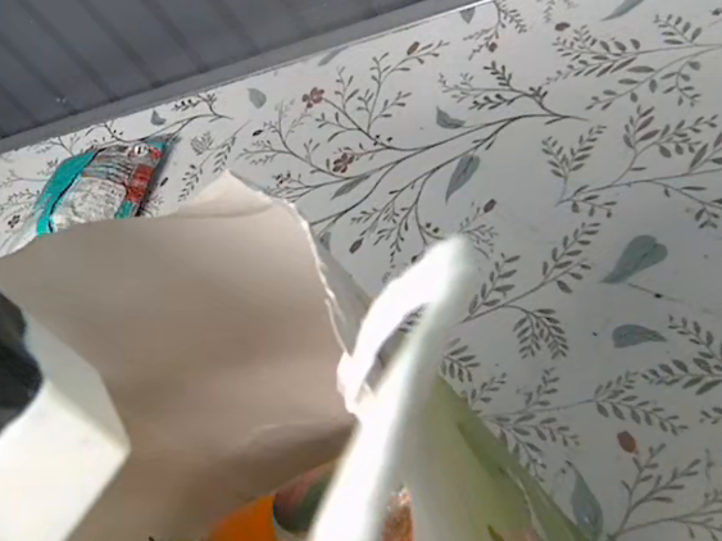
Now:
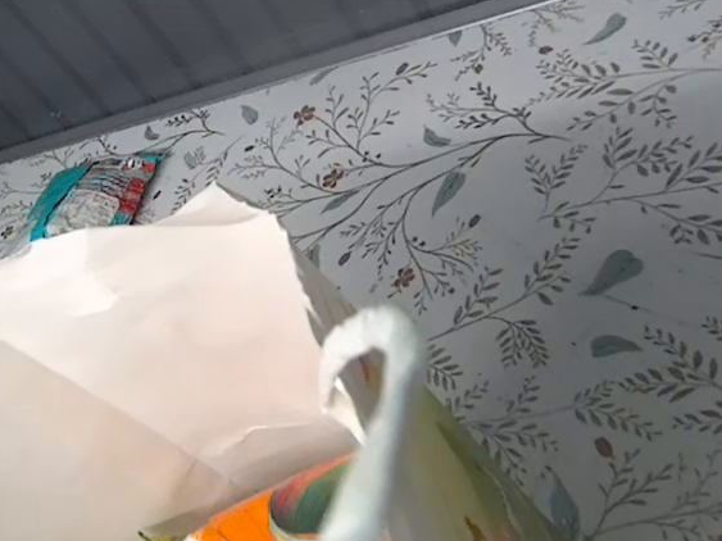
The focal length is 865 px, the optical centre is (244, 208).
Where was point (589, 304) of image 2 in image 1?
[610, 292]
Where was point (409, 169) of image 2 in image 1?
[422, 153]
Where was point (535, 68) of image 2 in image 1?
[551, 45]
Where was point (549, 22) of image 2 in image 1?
out of view
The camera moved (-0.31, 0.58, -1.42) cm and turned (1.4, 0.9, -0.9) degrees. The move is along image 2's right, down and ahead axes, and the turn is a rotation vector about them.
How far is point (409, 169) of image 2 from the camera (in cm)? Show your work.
Match in image 1: (422, 153)
Lens distortion: small
Corrected for the turn = (422, 153) rotated by (-1.4, -0.9, 0.9) degrees = (408, 177)
Parallax in y = 177 - 169 = 8 px, too small to triangulate
Estimated depth: about 55.3 cm
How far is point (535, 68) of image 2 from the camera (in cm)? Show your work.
Match in image 1: (551, 45)
Lens distortion: small, but non-square pixels can throw off triangulation
Estimated depth: about 54.3 cm
